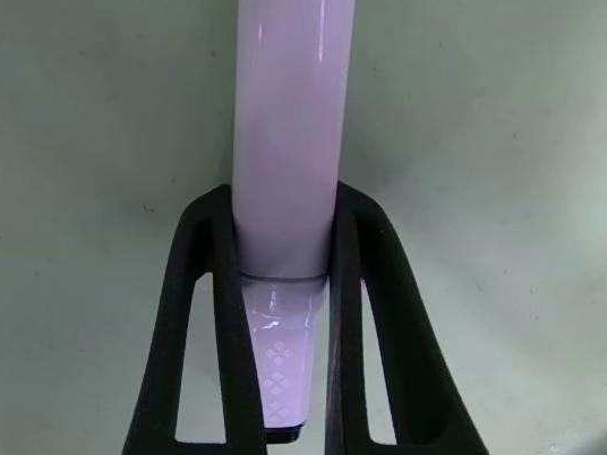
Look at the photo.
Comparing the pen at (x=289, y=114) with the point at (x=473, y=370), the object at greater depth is the point at (x=473, y=370).
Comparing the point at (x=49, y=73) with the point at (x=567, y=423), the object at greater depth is the point at (x=567, y=423).
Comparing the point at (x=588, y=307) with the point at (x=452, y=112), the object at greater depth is the point at (x=588, y=307).
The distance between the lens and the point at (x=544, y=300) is 13.8 cm.
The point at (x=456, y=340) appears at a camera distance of 13.9 cm.
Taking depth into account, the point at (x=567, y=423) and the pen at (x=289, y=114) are 9.4 cm apart.
